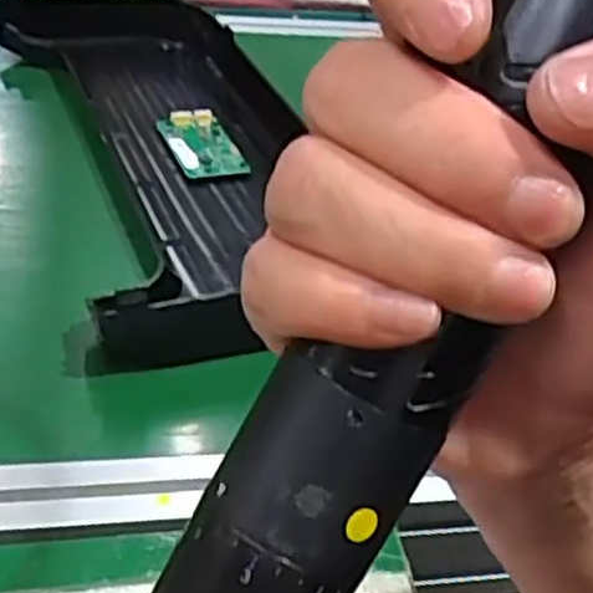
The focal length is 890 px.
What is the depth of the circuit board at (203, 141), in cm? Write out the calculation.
Edge pixels: (178, 110), (220, 180)
Physical size: about 6.2 cm
Apparent size = sqrt((220 - 178)^2 + (180 - 110)^2) = 82 px
Distance from the camera = focal length * physical size / apparent size = 890 * 6.2 / 82 = 67.3 cm
